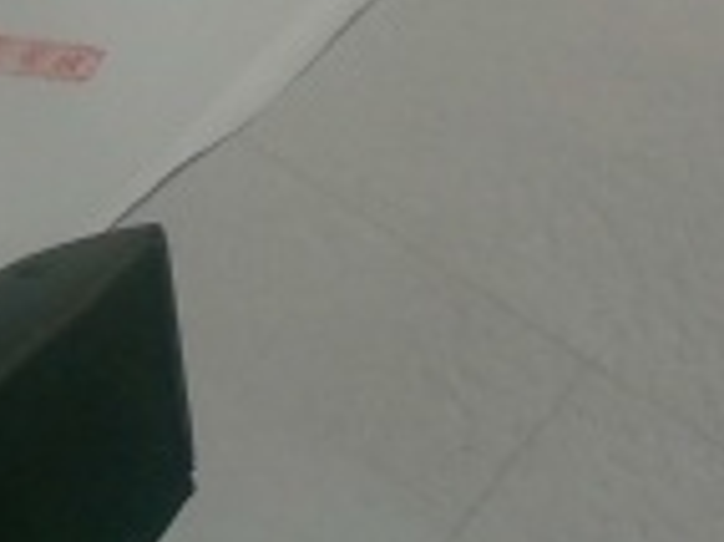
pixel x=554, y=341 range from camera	0.200 meters
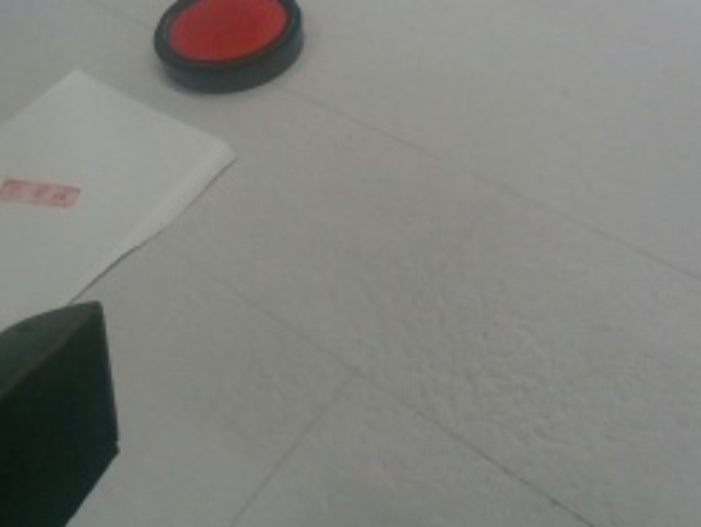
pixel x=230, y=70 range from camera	0.273 meters
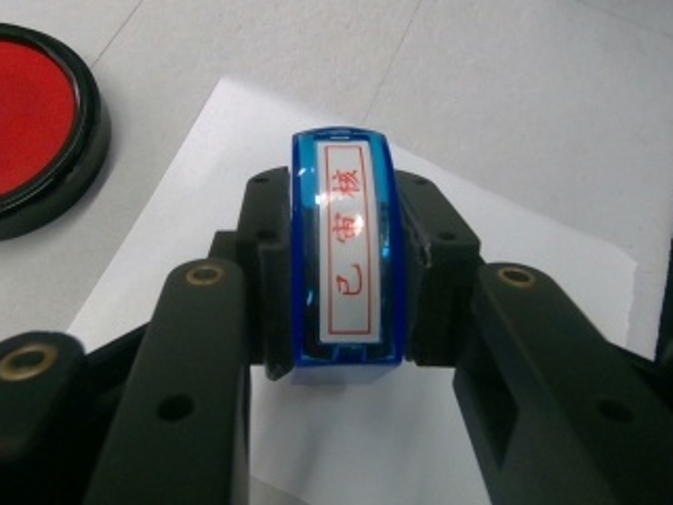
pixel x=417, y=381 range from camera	0.129 meters
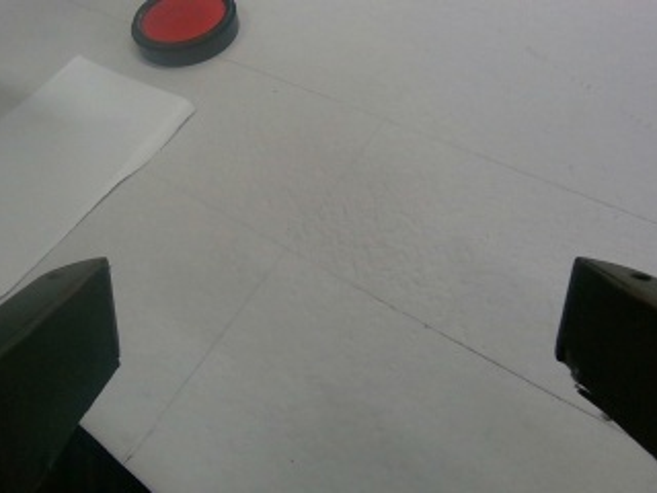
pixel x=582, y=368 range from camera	0.088 meters
